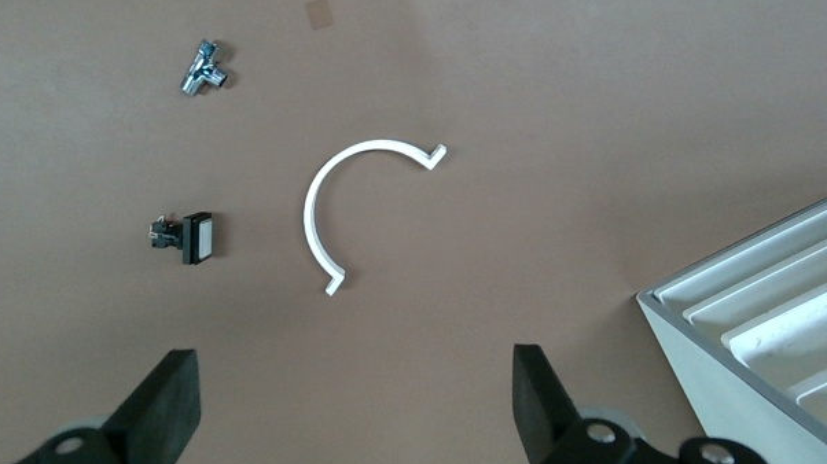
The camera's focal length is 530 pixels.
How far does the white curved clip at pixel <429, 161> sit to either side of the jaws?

Close to 49 mm to the right.

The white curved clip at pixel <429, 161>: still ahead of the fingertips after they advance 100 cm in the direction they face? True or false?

false

